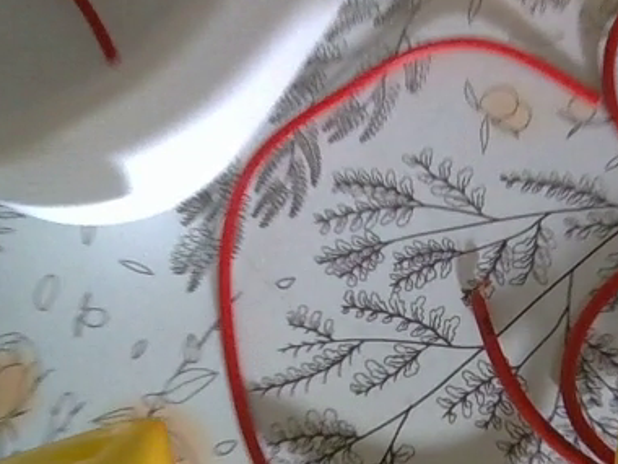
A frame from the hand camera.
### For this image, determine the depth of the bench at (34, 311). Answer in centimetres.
15.6 centimetres

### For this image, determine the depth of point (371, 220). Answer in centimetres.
15.0 centimetres

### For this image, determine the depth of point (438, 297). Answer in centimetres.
14.2 centimetres

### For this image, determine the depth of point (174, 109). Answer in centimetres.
10.8 centimetres

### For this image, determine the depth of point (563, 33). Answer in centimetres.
15.7 centimetres

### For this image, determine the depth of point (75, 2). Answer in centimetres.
17.6 centimetres

